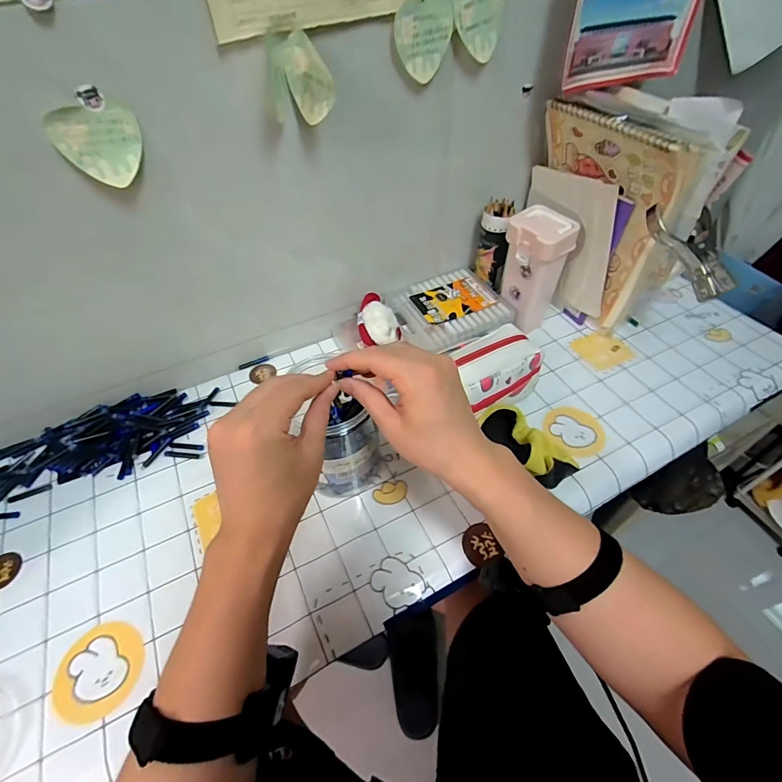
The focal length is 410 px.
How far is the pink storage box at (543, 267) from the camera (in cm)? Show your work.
Edge pixels: (568, 217), (519, 328)
Actual span ≈ 18.4 cm
Span in pixels = √((568 − 519)² + (328 − 217)²) = 121 px
Depth = focal length × actual span / span in pixels = 410 × 18.4 / 121 = 62.3 cm
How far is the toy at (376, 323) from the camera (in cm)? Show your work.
Edge pixels: (373, 292), (373, 346)
Actual span ≈ 8.1 cm
Span in pixels = 346 − 292 = 54 px
Depth = focal length × actual span / span in pixels = 410 × 8.1 / 54 = 61.5 cm
